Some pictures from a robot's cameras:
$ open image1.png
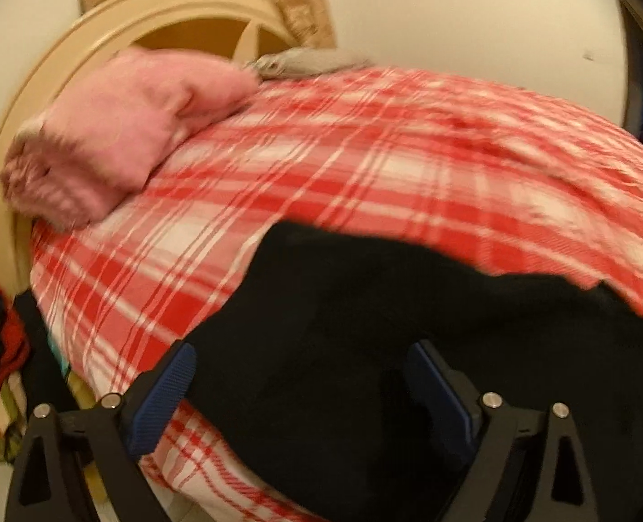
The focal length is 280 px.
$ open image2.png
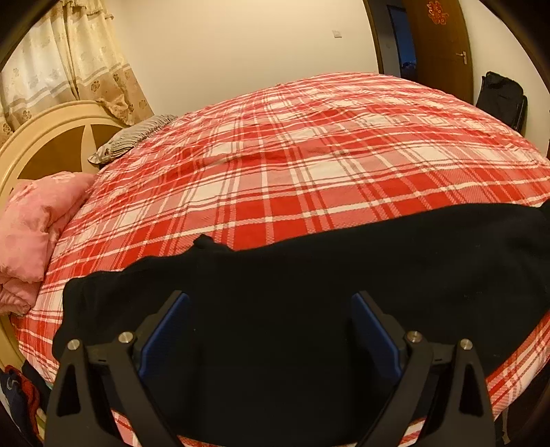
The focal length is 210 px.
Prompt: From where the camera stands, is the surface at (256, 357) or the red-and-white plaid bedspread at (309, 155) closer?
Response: The surface at (256, 357).

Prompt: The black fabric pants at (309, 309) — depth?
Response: Approximately 0.131 m.

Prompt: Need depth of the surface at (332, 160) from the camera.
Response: Approximately 0.277 m.

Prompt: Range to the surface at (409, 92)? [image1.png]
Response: Approximately 0.573 m.

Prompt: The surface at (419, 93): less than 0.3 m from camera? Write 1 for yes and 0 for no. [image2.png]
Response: 0

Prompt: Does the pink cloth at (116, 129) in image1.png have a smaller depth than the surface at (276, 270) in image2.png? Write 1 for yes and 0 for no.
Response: 0

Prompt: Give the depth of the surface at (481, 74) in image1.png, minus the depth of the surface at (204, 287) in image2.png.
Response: 1.195 m.

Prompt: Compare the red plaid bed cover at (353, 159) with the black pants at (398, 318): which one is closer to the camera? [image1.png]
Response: The black pants.

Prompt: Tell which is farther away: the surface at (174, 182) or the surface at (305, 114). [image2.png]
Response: The surface at (305, 114).

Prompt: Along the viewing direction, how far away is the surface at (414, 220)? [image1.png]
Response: Approximately 0.207 m.

